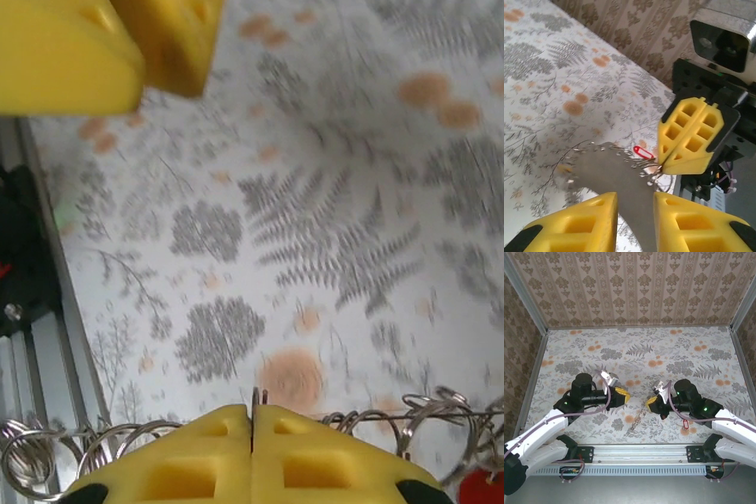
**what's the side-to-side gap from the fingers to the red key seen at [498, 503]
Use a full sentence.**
Measured sideways from the fingers, the position of the red key seen at [498, 503] is 4.3 inches to the right.

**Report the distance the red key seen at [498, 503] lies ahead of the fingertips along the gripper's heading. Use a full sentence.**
The along-axis distance from the fingertips to the red key seen at [498, 503] works out to 2.6 inches.

